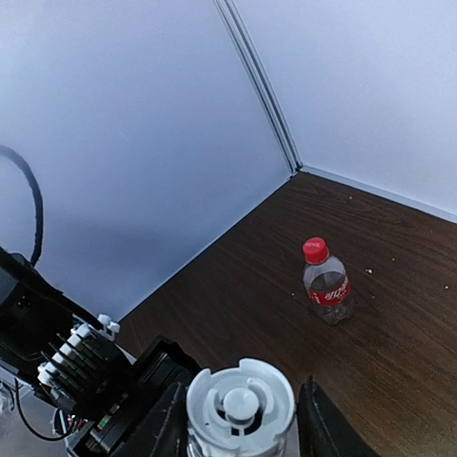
Operator: As the wrist camera sees it, which direction, right or left, brings the gripper toward contact with the red cap at (316, 252)?
Robot: Right
Operator: Which way, right or left, should you tell someone standing behind the camera and facing the same way to turn so the bottle at (325, 276) is straight ahead?
Robot: Right
Operator: Shifting the gripper to the camera's left: is that moving closer to the bottle at (325, 276)?
Robot: No
